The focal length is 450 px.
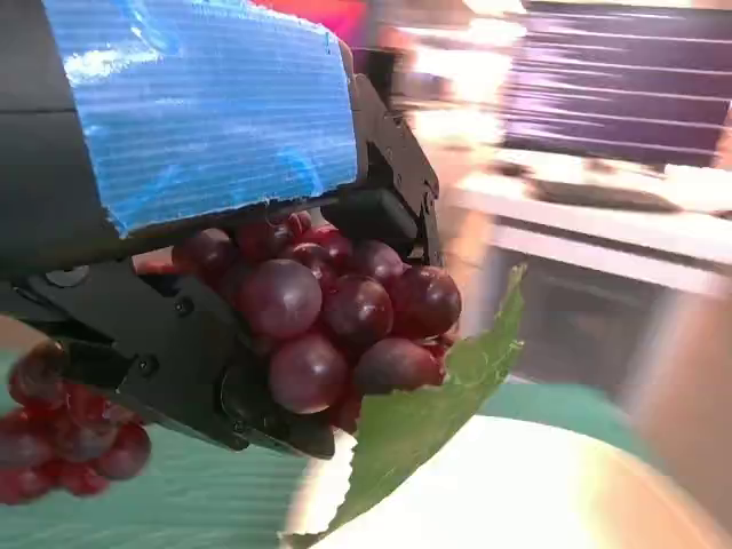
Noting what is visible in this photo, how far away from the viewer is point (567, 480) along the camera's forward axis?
322mm

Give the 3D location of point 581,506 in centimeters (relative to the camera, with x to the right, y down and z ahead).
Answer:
(15.4, 16.2, 31.5)

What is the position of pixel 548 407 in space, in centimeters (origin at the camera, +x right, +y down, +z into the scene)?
(18.5, 13.1, 44.8)

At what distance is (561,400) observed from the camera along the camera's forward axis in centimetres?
46.2

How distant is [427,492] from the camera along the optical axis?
32.0 centimetres

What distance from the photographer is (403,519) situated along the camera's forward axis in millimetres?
299

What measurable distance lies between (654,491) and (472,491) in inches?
4.80

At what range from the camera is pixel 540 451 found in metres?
0.33

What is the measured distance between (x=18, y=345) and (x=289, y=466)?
11.42 inches

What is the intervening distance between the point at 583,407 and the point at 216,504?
359mm

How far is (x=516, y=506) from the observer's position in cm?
31.6

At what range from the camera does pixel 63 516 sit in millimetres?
274

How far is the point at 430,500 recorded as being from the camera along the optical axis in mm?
315

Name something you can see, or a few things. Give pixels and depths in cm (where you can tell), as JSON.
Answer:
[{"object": "grapes", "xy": [332, 309]}, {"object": "plate", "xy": [515, 493], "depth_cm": 32.1}, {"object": "green leaf", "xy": [422, 412]}]

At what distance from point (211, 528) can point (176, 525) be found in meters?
0.02
